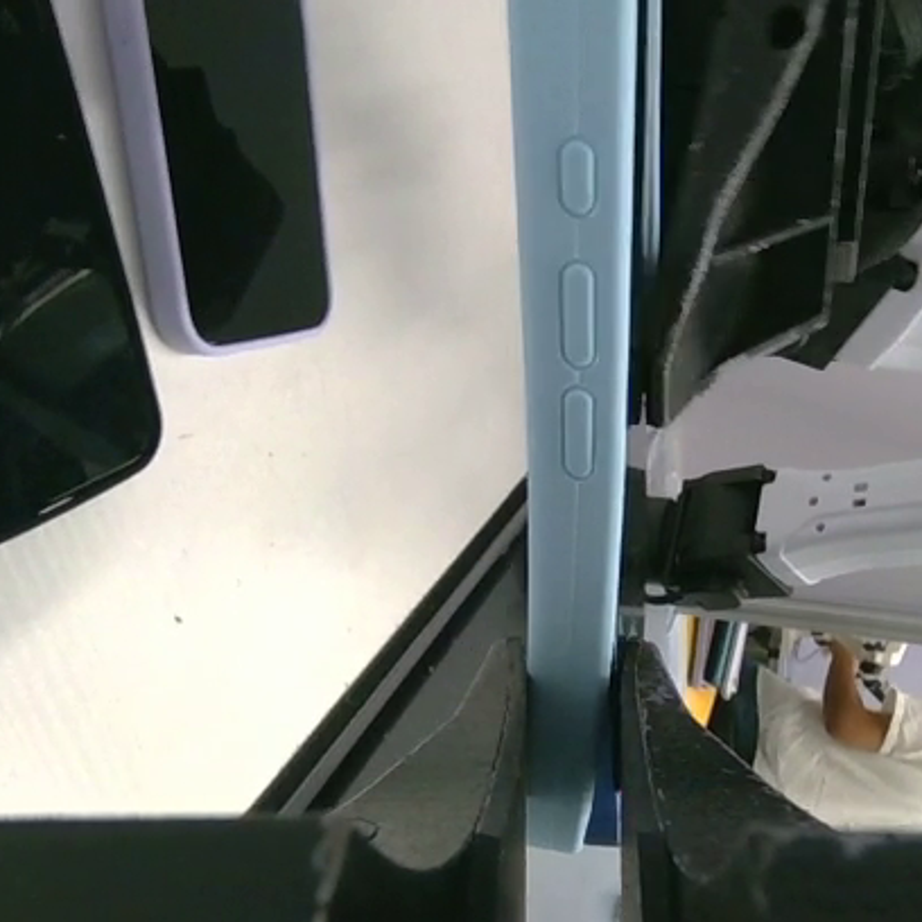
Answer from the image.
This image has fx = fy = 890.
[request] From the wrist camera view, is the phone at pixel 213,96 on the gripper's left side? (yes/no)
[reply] Yes.
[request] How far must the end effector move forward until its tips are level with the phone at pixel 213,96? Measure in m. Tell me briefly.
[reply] The approach-axis offset between the TCP and the phone at pixel 213,96 is 0.18m.
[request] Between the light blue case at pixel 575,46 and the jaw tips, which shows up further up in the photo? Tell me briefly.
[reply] The light blue case at pixel 575,46 is further up in the photo.
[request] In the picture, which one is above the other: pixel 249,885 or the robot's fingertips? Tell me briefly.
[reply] In the picture, the robot's fingertips are above pixel 249,885.
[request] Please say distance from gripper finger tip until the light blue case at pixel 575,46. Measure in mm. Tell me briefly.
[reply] The light blue case at pixel 575,46 lies roughly 92mm from the fingertips.
